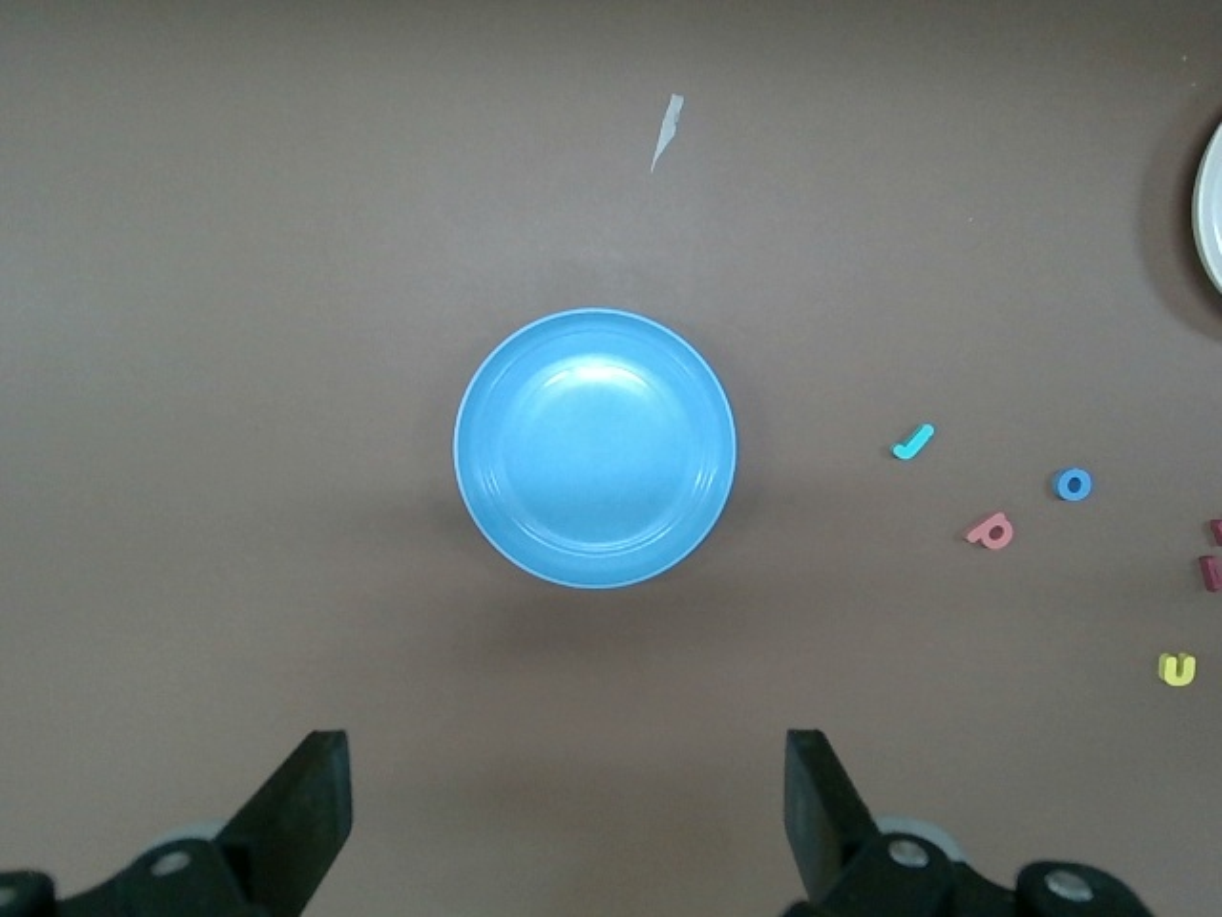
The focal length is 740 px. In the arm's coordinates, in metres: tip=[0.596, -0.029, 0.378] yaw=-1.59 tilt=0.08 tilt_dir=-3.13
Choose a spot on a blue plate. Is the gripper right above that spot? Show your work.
Blue plate: pixel (596, 425)
Going straight down, the gripper lands at: (601, 466)
Gap right in the picture ~ -0.003 m
Gap up in the picture ~ 0.030 m
Picture right, in the arm's axes = (cos(yaw), sin(yaw)) = (cos(-1.59), sin(-1.59)) = (-0.019, -1.000)
Picture up, in the arm's axes = (-sin(yaw), cos(yaw)) = (1.000, -0.019)
Move = gap right * picture right + gap up * picture up = -0.003 * (-0.019, -1.000) + 0.030 * (1.000, -0.019) = (0.030, 0.002) m
Goal = tip + move = (0.596, -0.029) + (0.030, 0.002) = (0.626, -0.027) m
Distance to move = sqrt(0.030**2 + 0.002**2) = 0.030 m
Lined up (within 0.02 m)? 0.030 >= 0.02, so no
